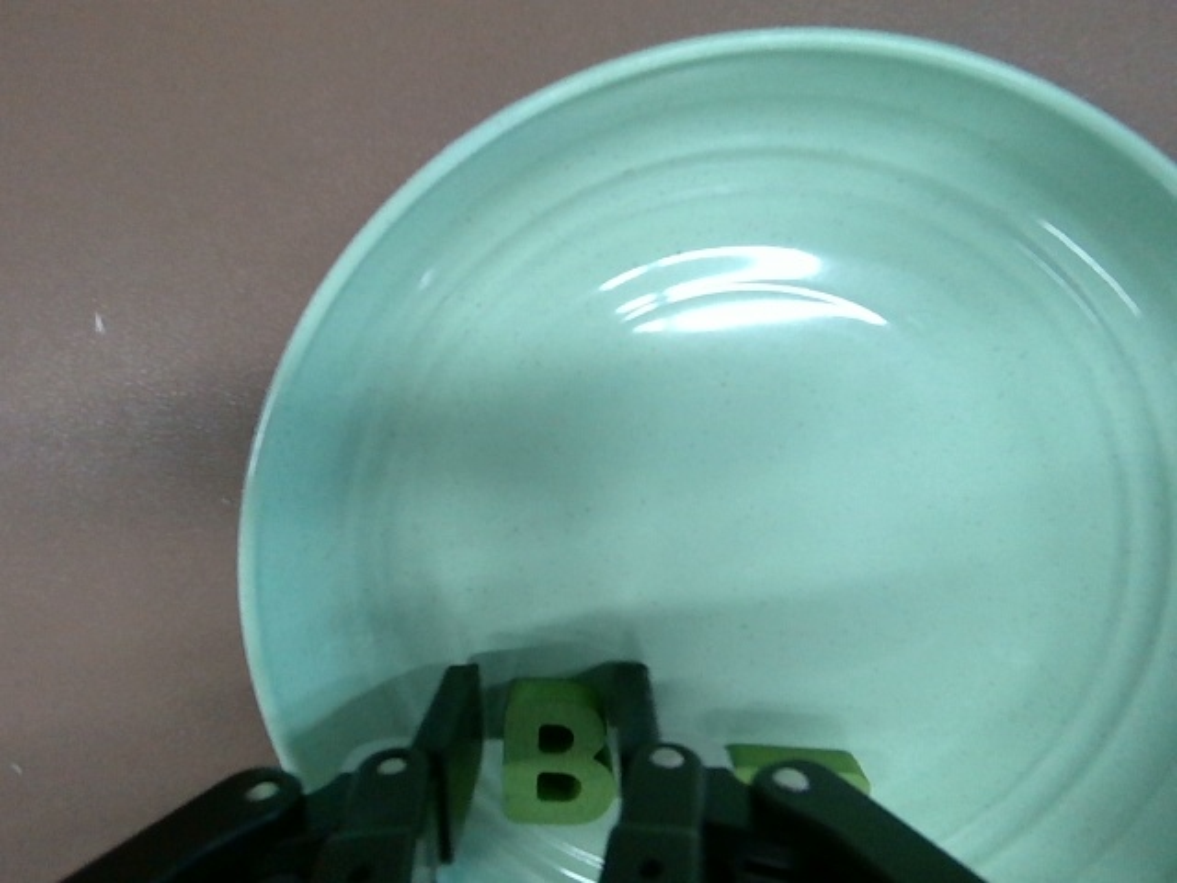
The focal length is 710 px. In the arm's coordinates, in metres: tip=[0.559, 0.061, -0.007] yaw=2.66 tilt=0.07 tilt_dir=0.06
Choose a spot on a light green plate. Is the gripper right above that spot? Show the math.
Light green plate: pixel (736, 442)
Where the gripper would land: (545, 703)
Offset right in the image ≈ 0.043 m
Offset up in the image ≈ 0.061 m
Image right, in the arm's axes = (cos(yaw), sin(yaw)) = (cos(2.66), sin(2.66)) = (-0.886, 0.463)
Image up, in the arm's axes = (-sin(yaw), cos(yaw)) = (-0.463, -0.886)
Move = offset right × image right + offset up × image up = 0.043 × (-0.886, 0.463) + 0.061 × (-0.463, -0.886) = (-0.066, -0.034) m
Goal = tip + move = (0.559, 0.061) + (-0.066, -0.034) = (0.493, 0.027) m
Length of the move = √((-0.066)² + (-0.034)²) = 0.074 m
Lined up (within 0.02 m)? 0.074 ≥ 0.02, so no
